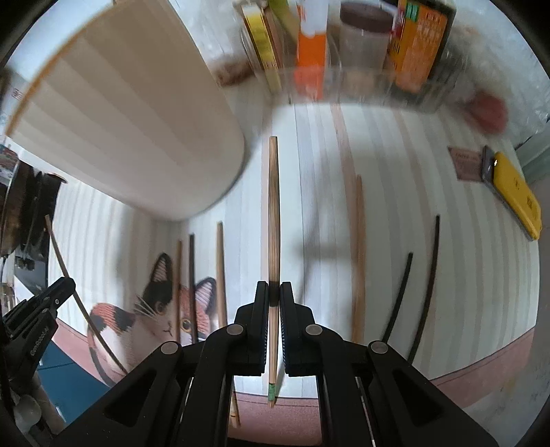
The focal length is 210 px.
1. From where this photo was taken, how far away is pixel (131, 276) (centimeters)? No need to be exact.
About 22 cm.
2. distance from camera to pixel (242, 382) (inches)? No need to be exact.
About 7 in.
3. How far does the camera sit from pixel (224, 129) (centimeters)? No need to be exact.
About 17 cm.
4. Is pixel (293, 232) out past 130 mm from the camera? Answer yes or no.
Yes.
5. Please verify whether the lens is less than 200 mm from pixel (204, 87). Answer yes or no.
Yes.
